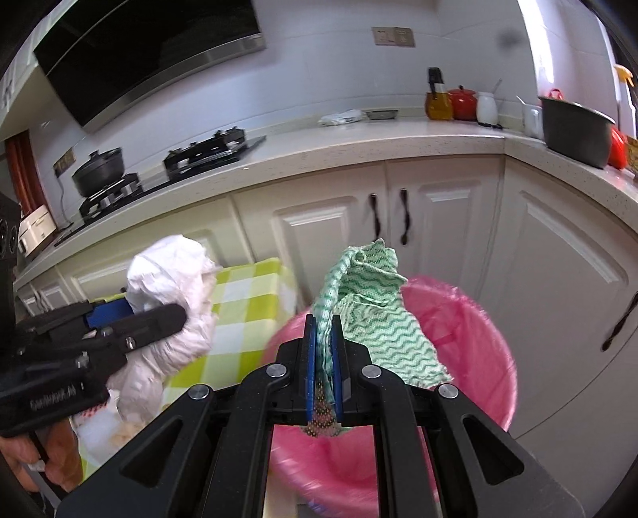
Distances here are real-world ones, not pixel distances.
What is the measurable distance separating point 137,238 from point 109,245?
0.105 meters

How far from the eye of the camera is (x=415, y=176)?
1.436 feet

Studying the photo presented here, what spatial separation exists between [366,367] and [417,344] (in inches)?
2.69

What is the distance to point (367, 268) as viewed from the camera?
0.153 metres

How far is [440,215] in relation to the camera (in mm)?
490

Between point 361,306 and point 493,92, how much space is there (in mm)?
862

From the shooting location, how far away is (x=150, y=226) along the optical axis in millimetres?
439

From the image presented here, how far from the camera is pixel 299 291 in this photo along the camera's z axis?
55.2 centimetres

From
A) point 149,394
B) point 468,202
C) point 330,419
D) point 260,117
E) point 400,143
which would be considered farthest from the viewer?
point 260,117

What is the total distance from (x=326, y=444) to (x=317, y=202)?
394mm

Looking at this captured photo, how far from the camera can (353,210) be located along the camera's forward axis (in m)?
0.472

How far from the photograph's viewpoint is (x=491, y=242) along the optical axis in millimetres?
530

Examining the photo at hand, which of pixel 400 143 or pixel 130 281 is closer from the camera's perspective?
pixel 130 281

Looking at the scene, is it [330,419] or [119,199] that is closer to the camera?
[330,419]

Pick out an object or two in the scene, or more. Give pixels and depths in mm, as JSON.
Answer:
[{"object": "stove", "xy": [210, 152], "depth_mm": 566}, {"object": "open pink bin", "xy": [475, 351], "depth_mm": 211}, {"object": "bag", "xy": [171, 286], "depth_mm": 114}, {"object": "green wavy-patterned cloth", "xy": [371, 302], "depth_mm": 149}]

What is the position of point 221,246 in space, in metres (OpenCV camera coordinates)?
(-0.206, -0.028, 0.491)

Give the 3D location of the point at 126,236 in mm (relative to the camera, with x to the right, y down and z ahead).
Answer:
(-446, -55, 442)

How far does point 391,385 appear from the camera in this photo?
7.0 cm
